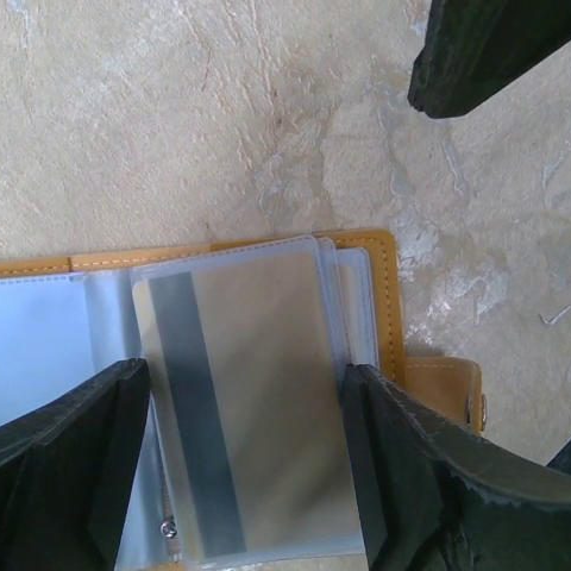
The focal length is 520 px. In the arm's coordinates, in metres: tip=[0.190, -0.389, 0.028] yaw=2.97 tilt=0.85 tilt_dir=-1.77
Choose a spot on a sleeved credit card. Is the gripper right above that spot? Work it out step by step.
Sleeved credit card: at (271, 405)
Spot straight below the gripper: (245, 370)
Offset right in the picture ≈ 0.008 m
Offset up in the picture ≈ -0.011 m
Picture right, in the arm's axes = (cos(yaw), sin(yaw)) = (cos(2.97), sin(2.97)) = (-0.985, 0.171)
Picture up, in the arm's axes = (-sin(yaw), cos(yaw)) = (-0.171, -0.985)
Move = offset right × picture right + offset up × picture up = 0.008 × (-0.985, 0.171) + (-0.011) × (-0.171, -0.985) = (-0.006, 0.012) m
Goal = tip + move = (0.190, -0.389) + (-0.006, 0.012) = (0.184, -0.377) m
Length of the move = √((-0.006)² + 0.012²) = 0.013 m
Lined up (within 0.02 m)? 0.013 < 0.02, so yes
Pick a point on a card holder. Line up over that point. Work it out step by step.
Card holder: at (389, 297)
Spot straight below the gripper: (245, 370)
Offset right in the picture ≈ 0.046 m
Offset up in the picture ≈ 0.021 m
Picture right, in the arm's axes = (cos(yaw), sin(yaw)) = (cos(2.97), sin(2.97)) = (-0.985, 0.171)
Picture up, in the arm's axes = (-sin(yaw), cos(yaw)) = (-0.171, -0.985)
Move = offset right × picture right + offset up × picture up = 0.046 × (-0.985, 0.171) + 0.021 × (-0.171, -0.985) = (-0.049, -0.013) m
Goal = tip + move = (0.190, -0.389) + (-0.049, -0.013) = (0.141, -0.402) m
Length of the move = √((-0.049)² + (-0.013)²) = 0.051 m
Lined up before moving (within 0.02 m)? 0.051 ≥ 0.02, so no
